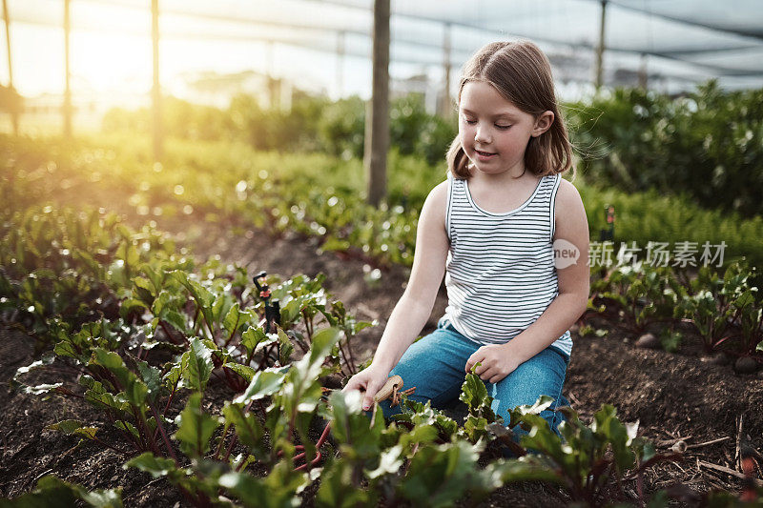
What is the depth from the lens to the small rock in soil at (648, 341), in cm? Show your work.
Opposite edges: (634, 342), (659, 343)
Actual span parallel to the image plane: about 10.1 cm
Apparent span = sqrt((659 - 634)^2 + (343 - 342)^2) = 25 px
Focal length: about 600 px
Depth = focal length * actual span / apparent span = 600 * 10.1 / 25 = 242.4 cm
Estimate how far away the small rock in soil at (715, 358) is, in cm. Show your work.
Opposite edges: (700, 360), (730, 360)
Actual span parallel to the image plane: about 11.5 cm
Apparent span = 730 - 700 = 30 px
Depth = focal length * actual span / apparent span = 600 * 11.5 / 30 = 230.0 cm
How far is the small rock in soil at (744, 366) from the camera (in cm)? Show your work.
Opposite edges: (733, 365), (758, 365)
Actual span parallel to the image plane: about 9.5 cm
Apparent span = 758 - 733 = 25 px
Depth = focal length * actual span / apparent span = 600 * 9.5 / 25 = 228.0 cm
